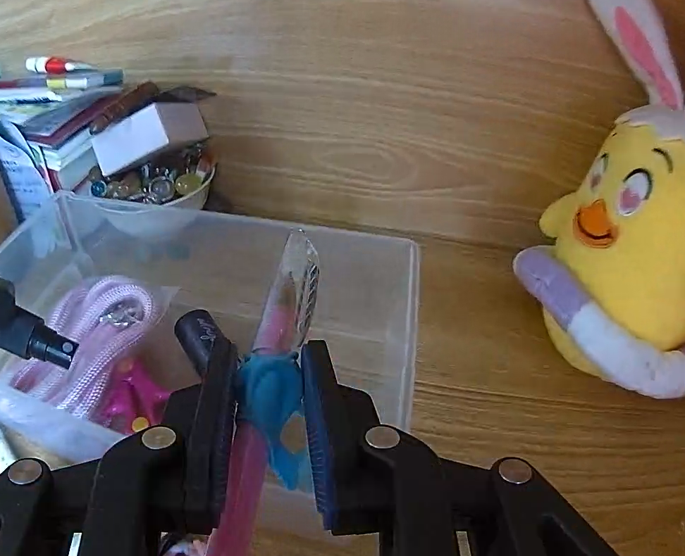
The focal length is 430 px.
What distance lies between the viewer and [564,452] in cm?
23.2

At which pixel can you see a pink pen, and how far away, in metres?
(244,478), 0.094 metres

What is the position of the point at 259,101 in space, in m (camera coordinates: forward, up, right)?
(0.335, 0.146, -0.065)

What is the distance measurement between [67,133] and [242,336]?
0.676 feet

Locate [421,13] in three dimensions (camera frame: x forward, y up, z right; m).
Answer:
(0.268, 0.186, 0.064)

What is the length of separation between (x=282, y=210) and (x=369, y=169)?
0.299ft

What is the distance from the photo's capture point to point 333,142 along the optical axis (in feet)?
1.141

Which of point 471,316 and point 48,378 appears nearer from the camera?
point 48,378

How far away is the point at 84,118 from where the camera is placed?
286mm

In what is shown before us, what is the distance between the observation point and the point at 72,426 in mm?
146

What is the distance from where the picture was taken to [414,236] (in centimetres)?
38.5

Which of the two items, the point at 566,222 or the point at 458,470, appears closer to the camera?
the point at 458,470

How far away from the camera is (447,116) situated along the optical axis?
12.44 inches

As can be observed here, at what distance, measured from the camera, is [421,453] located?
0.079 m

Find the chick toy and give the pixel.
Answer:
(646, 239)

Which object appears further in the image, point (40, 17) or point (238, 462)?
point (40, 17)

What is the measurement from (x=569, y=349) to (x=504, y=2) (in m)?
0.238

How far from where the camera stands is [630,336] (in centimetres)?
20.0

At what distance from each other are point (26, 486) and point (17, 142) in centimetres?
31.5

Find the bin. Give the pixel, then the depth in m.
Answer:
(385, 288), 0.276 m
